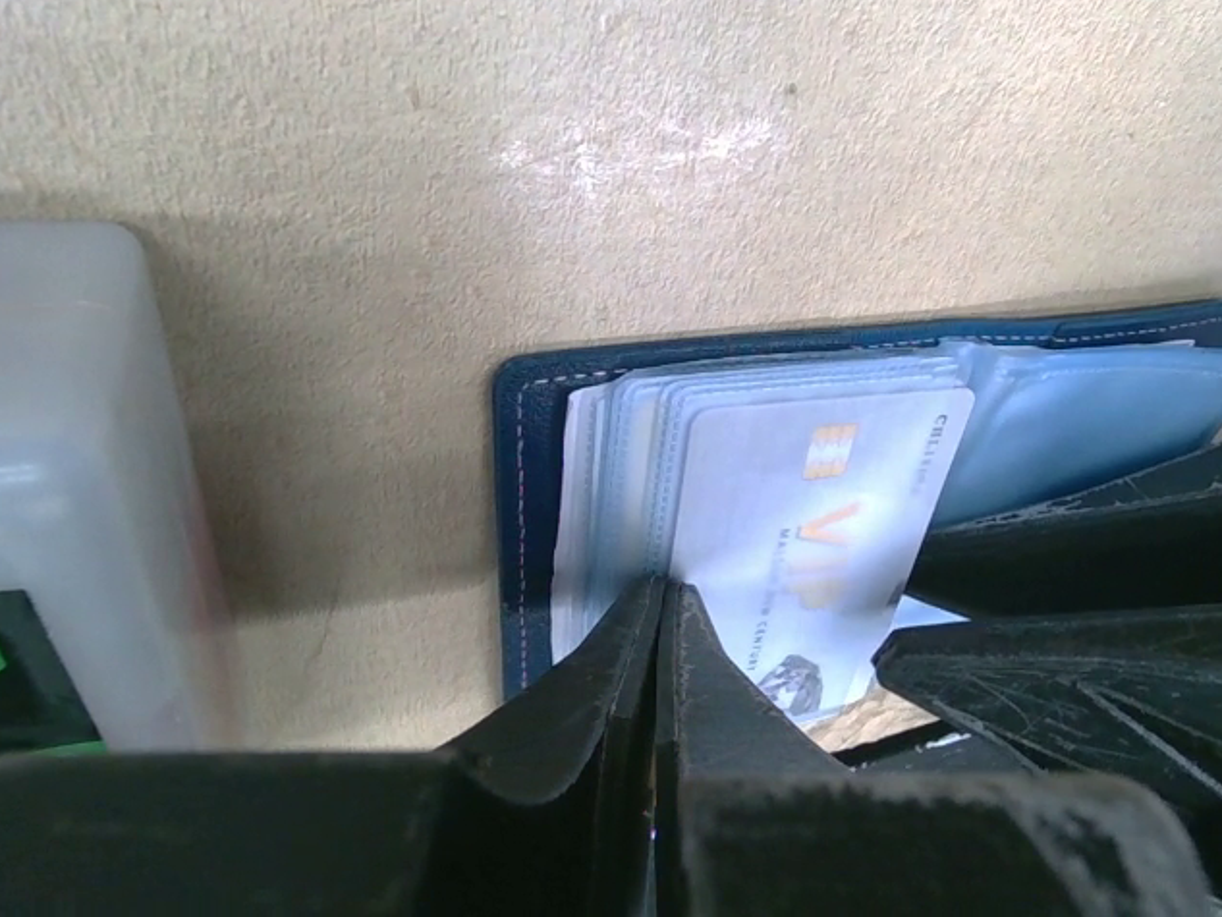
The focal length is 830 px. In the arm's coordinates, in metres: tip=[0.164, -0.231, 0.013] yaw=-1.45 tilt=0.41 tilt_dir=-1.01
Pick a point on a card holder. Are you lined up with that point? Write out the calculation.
Card holder: at (537, 377)
Going straight down, the gripper lands at: (641, 555)
Error right in the picture ~ -0.016 m
Error up in the picture ~ 0.045 m
Picture right, in the arm's axes = (cos(yaw), sin(yaw)) = (cos(-1.45), sin(-1.45)) = (0.121, -0.993)
Picture up, in the arm's axes = (-sin(yaw), cos(yaw)) = (0.993, 0.121)
Move = error right * picture right + error up * picture up = -0.016 * (0.121, -0.993) + 0.045 * (0.993, 0.121) = (0.043, 0.021) m
Goal = tip + move = (0.164, -0.231) + (0.043, 0.021) = (0.207, -0.210) m
Distance to move = sqrt(0.043**2 + 0.021**2) = 0.048 m
Lined up (within 0.02 m)? 0.048 >= 0.02, so no
